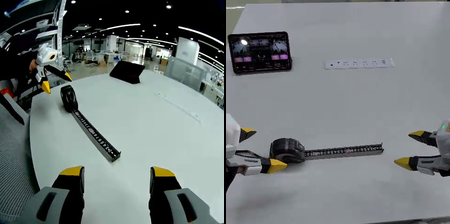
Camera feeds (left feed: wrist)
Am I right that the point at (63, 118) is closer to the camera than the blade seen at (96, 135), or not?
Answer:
No
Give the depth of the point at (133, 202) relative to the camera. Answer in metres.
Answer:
Close to 0.121 metres.
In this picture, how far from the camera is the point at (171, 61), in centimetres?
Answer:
Approximately 91.5 centimetres.
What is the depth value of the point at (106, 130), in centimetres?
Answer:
About 27.2 centimetres.
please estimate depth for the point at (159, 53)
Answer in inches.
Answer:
Approximately 177.1 inches.
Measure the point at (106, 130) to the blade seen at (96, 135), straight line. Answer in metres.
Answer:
It's about 0.038 metres.
